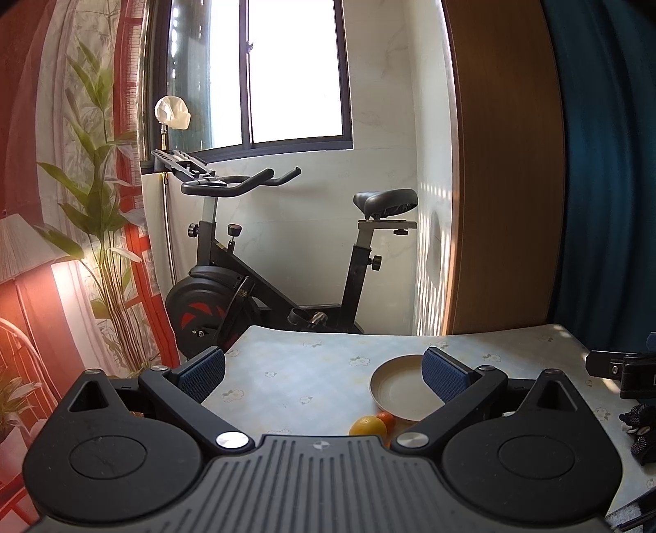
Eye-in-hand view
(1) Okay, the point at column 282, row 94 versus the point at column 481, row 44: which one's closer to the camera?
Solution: the point at column 481, row 44
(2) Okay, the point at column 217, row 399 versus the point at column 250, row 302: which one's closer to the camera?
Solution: the point at column 217, row 399
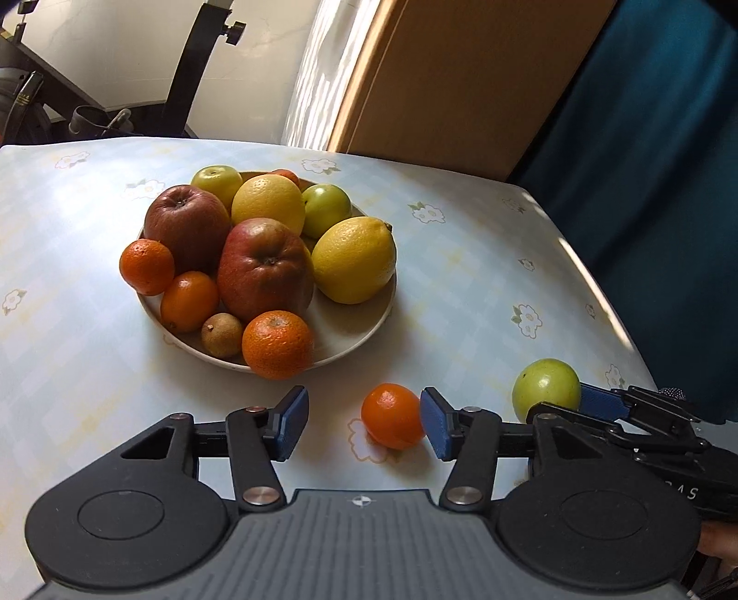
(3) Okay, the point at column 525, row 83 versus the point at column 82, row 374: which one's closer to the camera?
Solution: the point at column 82, row 374
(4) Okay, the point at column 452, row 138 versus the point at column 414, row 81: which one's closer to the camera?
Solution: the point at column 414, row 81
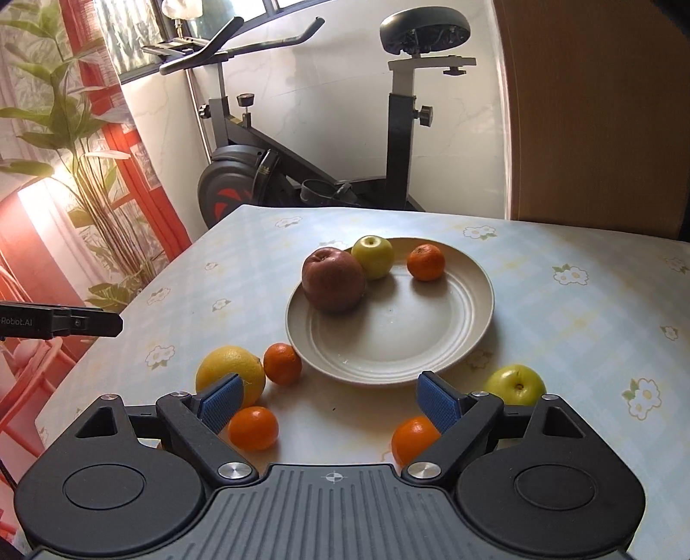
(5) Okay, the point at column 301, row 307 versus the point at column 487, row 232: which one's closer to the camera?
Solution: the point at column 301, row 307
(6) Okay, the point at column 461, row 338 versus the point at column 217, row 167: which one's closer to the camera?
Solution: the point at column 461, row 338
